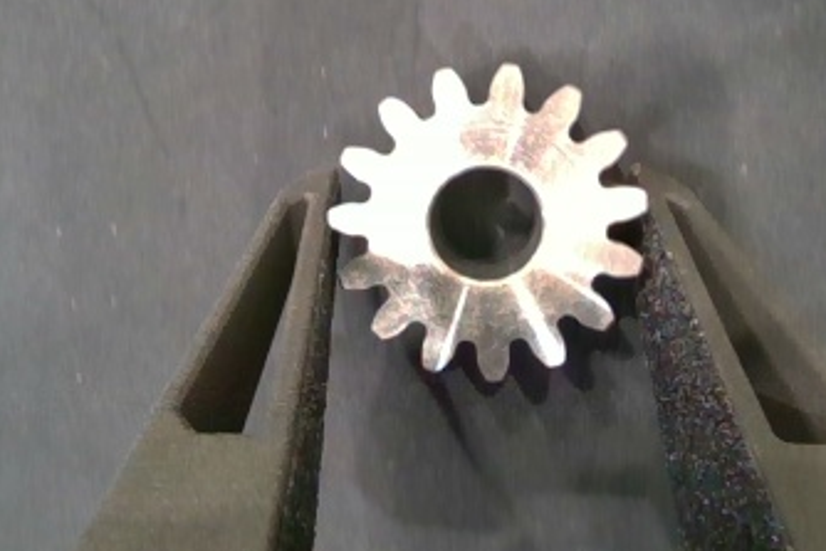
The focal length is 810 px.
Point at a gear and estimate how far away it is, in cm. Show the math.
Pixel: (488, 213)
Edges: (467, 340), (513, 65)
Apparent size = √((513 - 467)² + (340 - 65)²) = 279 px
Real size ≈ 3.9 cm
Depth = focal length × real size / apparent size = 810 × 3.9 / 279 = 11.3 cm
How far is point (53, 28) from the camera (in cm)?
13.5
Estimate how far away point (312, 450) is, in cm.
9.0
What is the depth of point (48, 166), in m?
0.137
